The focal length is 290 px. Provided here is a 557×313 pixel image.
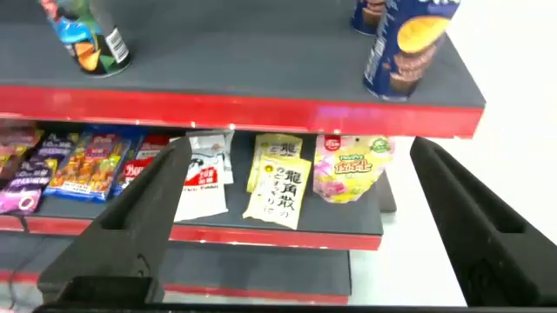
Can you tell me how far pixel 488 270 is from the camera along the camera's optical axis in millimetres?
78

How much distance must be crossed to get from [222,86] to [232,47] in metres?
0.093

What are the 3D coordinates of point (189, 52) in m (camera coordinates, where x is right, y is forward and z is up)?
(-0.124, 0.396, 0.147)

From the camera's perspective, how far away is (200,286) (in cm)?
99.3

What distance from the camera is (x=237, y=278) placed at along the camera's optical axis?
1.004m

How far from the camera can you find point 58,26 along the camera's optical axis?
30.1 cm

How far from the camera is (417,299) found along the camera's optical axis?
1.075m

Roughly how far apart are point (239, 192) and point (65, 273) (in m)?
0.678

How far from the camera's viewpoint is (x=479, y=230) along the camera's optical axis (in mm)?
81

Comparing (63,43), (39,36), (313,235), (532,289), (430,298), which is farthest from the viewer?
(430,298)

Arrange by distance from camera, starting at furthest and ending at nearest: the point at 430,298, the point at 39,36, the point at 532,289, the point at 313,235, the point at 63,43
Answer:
1. the point at 430,298
2. the point at 313,235
3. the point at 39,36
4. the point at 63,43
5. the point at 532,289

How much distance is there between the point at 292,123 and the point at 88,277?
0.301m

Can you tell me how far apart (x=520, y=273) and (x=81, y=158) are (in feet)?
2.964

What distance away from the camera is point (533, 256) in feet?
0.231

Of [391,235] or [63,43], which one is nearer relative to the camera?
[63,43]

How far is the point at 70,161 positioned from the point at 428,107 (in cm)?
84.3

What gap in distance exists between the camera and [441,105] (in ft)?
1.096

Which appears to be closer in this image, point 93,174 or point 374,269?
point 93,174

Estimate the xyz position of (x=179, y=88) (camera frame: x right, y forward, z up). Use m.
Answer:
(-0.120, 0.345, 0.085)

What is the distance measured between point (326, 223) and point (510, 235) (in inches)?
25.05

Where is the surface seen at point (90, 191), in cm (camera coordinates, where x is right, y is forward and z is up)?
(-46.6, 70.4, -8.2)

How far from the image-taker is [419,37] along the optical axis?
0.893 feet

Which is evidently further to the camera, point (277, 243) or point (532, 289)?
point (277, 243)
